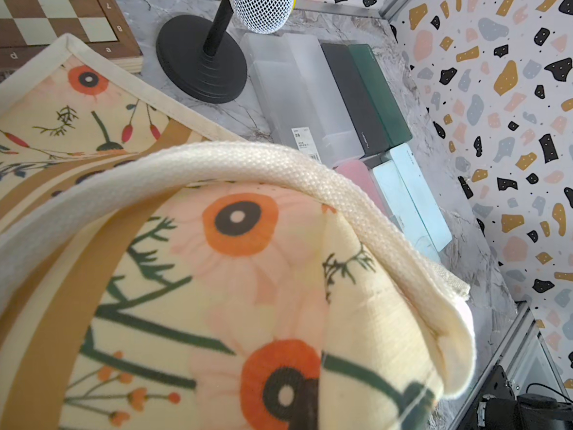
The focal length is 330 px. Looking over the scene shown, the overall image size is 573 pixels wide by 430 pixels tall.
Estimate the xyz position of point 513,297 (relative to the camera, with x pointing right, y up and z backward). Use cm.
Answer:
(56.0, -19.0, -73.6)

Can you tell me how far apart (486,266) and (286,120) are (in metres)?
0.542

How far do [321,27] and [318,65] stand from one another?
0.128 m

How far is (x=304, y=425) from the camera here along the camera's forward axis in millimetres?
80

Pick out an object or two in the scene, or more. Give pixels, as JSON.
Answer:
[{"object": "rope handle", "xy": [152, 169]}]

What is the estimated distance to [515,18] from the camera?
0.578m

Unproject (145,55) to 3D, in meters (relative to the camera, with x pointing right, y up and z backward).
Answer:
(-0.164, 0.177, -0.414)

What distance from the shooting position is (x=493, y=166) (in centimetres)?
68.4

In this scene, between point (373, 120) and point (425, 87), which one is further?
point (425, 87)

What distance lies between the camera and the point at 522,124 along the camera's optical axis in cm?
62.1

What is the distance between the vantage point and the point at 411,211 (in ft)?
1.803

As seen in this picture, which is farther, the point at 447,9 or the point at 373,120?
the point at 447,9

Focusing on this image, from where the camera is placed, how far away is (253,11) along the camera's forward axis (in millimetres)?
255

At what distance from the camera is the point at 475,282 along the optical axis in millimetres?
631

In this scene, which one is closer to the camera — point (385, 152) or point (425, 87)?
point (385, 152)

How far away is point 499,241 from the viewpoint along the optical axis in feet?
2.371

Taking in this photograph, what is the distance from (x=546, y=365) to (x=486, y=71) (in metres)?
0.633

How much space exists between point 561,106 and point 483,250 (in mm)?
311
